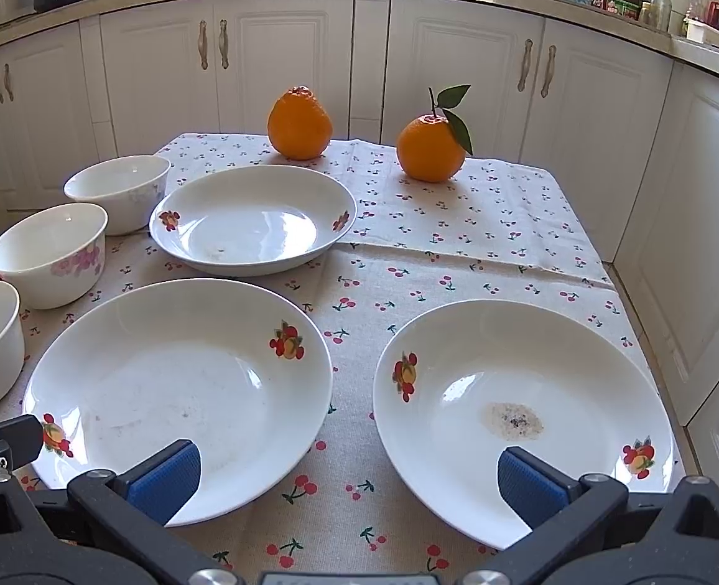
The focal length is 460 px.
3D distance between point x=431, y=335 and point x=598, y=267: 25.1 cm
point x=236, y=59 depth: 111.1 cm
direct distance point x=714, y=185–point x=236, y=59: 120.5 cm
